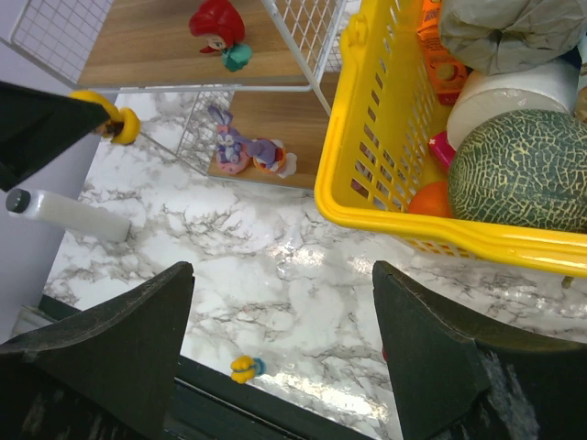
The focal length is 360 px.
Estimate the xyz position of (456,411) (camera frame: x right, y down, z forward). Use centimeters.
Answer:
(3.2, 3.8, 7.2)

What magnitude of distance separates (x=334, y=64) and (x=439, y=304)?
0.542 metres

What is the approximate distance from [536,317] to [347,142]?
0.289 meters

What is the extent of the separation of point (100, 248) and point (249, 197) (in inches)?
12.98

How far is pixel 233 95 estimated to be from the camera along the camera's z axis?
62.5cm

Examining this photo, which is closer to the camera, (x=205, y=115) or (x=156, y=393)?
(x=156, y=393)

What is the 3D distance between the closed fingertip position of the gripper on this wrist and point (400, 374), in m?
0.061

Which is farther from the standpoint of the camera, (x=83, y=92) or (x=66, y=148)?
(x=83, y=92)

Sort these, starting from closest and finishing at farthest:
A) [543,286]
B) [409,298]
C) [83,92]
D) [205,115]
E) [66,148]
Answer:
1. [409,298]
2. [66,148]
3. [83,92]
4. [543,286]
5. [205,115]

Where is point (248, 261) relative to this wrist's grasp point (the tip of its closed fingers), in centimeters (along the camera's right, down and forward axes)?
(-6.5, 3.9, 38.3)

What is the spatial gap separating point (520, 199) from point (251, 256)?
364 mm

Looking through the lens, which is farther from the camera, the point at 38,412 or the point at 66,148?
the point at 66,148

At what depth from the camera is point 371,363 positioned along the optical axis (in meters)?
0.424

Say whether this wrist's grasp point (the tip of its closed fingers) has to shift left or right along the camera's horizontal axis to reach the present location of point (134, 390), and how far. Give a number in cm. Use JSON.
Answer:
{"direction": "left", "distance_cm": 3.7}

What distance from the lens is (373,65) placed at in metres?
0.279

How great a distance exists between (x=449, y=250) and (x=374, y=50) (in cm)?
21.0

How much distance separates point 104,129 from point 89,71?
0.172m

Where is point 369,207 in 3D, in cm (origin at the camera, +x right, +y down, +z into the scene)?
(6.2, -1.2, 30.5)

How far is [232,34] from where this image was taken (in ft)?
0.857

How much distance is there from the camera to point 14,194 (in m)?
0.516

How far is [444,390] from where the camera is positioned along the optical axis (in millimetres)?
77

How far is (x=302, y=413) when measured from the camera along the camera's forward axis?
444mm

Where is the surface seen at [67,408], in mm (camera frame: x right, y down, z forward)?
(-43, 35, 67)

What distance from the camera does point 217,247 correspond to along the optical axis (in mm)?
562

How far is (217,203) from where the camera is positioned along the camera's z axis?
587 millimetres

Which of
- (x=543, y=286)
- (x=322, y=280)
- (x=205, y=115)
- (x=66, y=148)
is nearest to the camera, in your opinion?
(x=66, y=148)

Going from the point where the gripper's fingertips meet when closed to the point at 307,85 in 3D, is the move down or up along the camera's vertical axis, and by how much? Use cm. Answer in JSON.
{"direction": "up", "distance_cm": 12.0}
